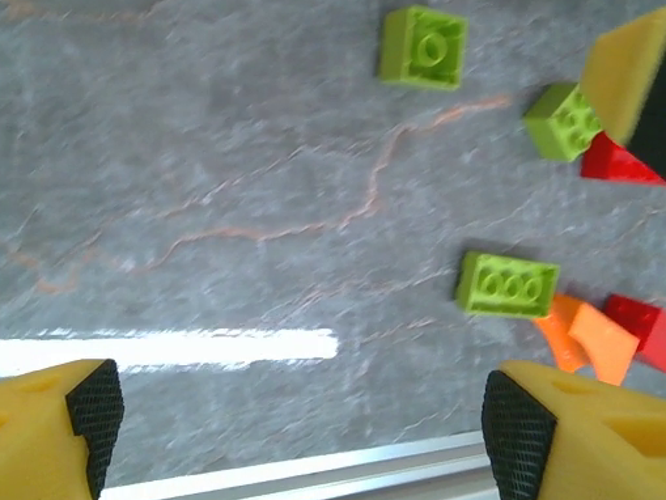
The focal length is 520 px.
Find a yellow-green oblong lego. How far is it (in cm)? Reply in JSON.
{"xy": [508, 283], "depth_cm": 28.1}
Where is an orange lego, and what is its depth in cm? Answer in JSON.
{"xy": [590, 339], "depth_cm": 28.7}
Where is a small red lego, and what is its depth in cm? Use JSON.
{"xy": [649, 330], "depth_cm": 31.3}
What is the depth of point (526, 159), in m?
0.29
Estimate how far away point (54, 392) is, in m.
0.07
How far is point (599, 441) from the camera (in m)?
0.06
